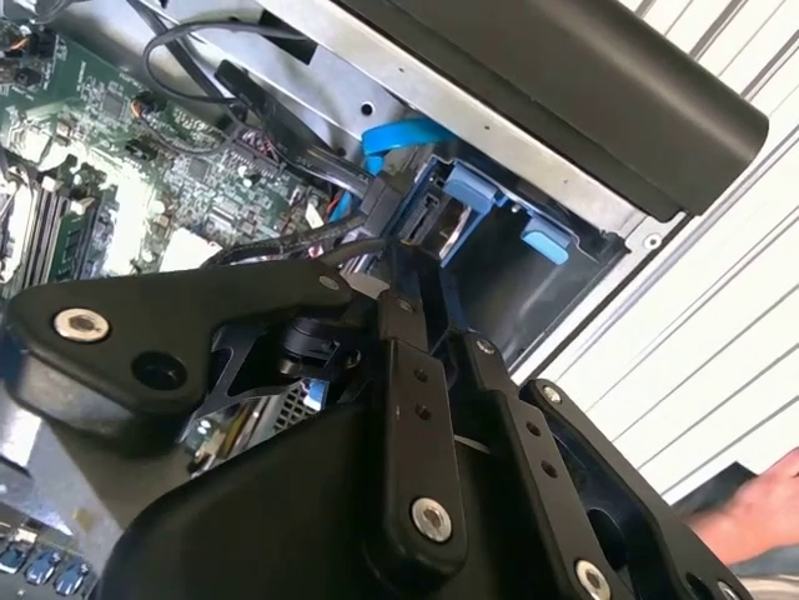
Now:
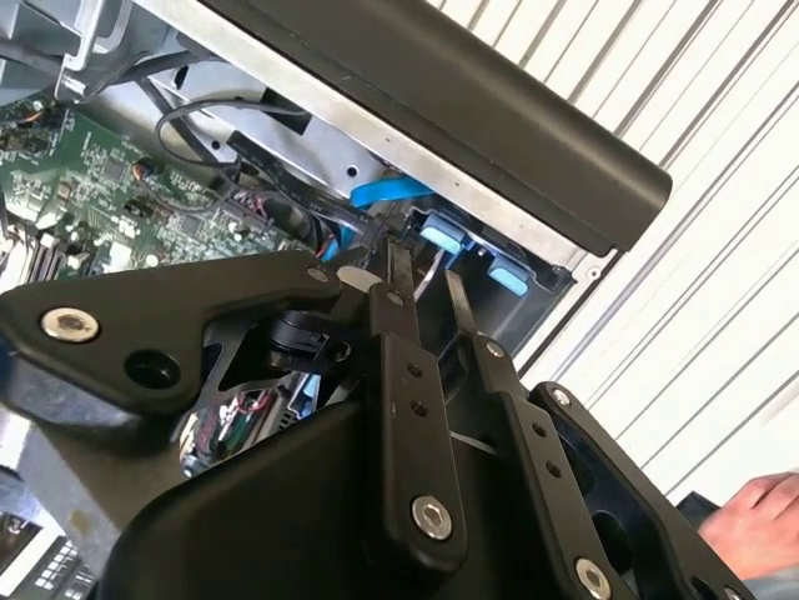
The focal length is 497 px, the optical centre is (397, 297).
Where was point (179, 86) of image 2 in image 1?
[164, 5]
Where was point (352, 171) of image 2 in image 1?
[367, 109]
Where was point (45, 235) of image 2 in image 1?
[46, 178]
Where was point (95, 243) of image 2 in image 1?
[100, 187]
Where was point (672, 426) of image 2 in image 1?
[717, 397]
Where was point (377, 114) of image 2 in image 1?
[389, 36]
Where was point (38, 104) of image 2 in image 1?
[25, 29]
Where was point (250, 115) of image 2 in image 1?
[247, 40]
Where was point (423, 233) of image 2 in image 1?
[447, 188]
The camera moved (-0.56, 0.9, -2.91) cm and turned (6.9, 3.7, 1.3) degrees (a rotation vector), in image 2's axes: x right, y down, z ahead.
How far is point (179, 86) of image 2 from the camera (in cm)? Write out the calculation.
Same point in image 1: (164, 5)
Lens distortion: small
Corrected for the turn = (164, 5) rotated by (-6.9, -3.7, -1.3) degrees = (133, 78)
Shift in x = 133 - 179 = -46 px
Pixels from centre = 133 - 397 = -264 px
Depth = (focal length * move right - pixels from centre * move ahead) / shift = (497 * (-0.56) - (-264) * (-2.91)) / (-46) = (-278.32 - 768.24) / (-46) = -1046.56 / (-46) = 22.8 cm
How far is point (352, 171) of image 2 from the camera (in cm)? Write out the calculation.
Same point in image 1: (367, 109)
Lens distortion: small
Corrected for the turn = (367, 109) rotated by (-6.9, -3.7, -1.3) degrees = (333, 175)
Shift in x = 333 - 352 = -19 px
Pixels from centre = 333 - 397 = -64 px
Depth = (focal length * move right - pixels from centre * move ahead) / shift = (497 * (-0.56) - (-64) * (-2.91)) / (-19) = (-278.32 - 186.24) / (-19) = -464.56 / (-19) = 24.5 cm
